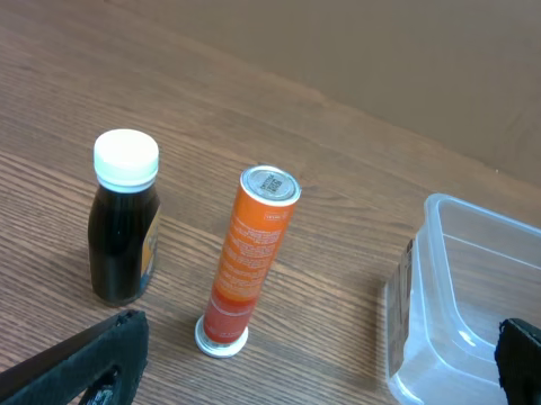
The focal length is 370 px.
How far are you from the bottle seen at (123,224)? Measure from the fingertips. (Unit: cm)
=> 14.3
